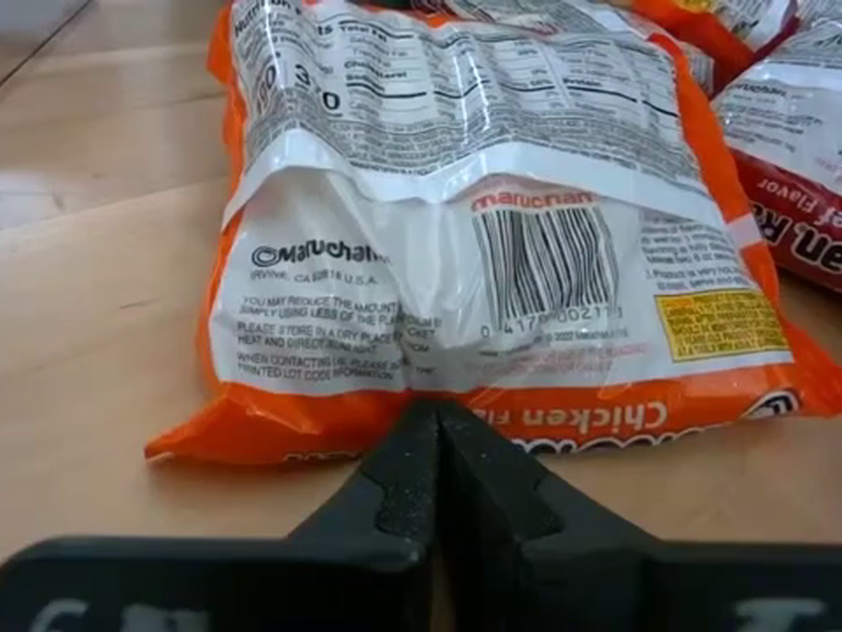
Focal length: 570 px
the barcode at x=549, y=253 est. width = 1.9 cm
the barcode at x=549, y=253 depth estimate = 11.1 cm
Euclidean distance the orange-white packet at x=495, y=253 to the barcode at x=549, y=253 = 1.2 cm
